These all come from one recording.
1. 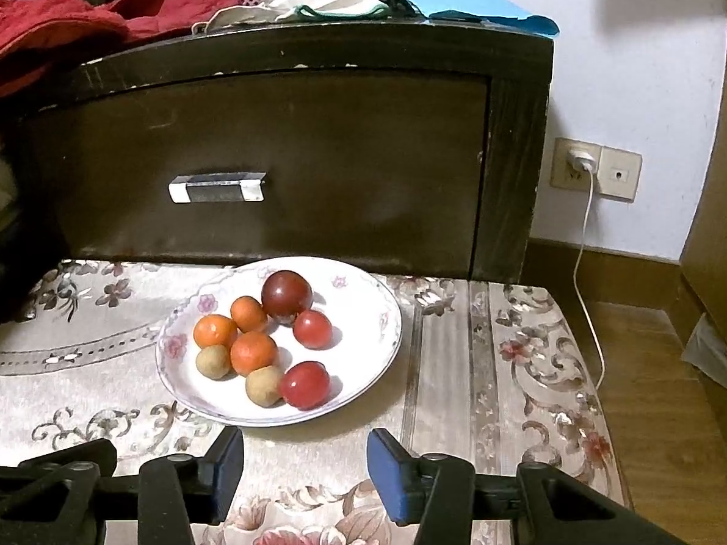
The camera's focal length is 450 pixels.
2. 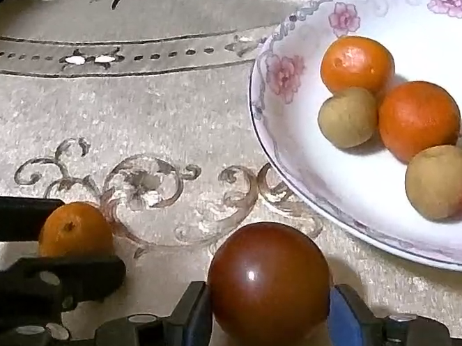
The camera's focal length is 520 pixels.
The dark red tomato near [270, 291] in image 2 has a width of 3.5 cm.
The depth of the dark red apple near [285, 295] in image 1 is 35.0 cm.
